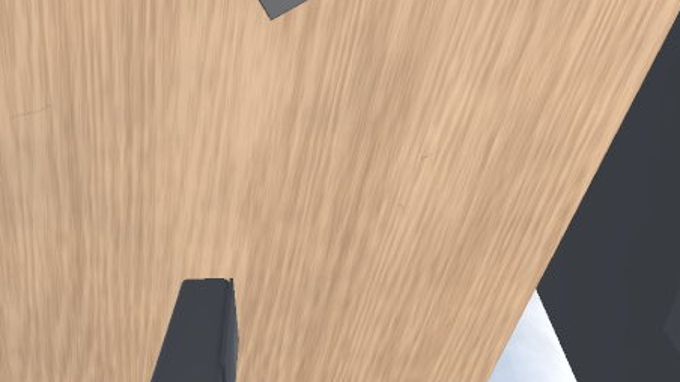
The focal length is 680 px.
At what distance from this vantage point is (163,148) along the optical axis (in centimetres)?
33.3

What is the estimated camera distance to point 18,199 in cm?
34.3

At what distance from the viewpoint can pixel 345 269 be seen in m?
0.388

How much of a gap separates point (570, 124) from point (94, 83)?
0.231 meters

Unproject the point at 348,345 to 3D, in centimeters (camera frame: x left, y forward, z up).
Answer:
(-0.5, 42.5, -9.7)

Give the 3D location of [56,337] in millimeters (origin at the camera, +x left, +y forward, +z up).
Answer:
(173, 403, -90)

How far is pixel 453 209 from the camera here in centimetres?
36.9

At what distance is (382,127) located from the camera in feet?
1.102

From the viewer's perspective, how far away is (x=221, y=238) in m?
0.368

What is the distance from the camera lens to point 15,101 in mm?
312

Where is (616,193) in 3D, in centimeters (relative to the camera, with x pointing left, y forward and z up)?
(-36.8, 92.5, -0.3)

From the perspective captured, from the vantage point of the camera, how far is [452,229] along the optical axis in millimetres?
377

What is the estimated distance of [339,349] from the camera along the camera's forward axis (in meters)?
0.427
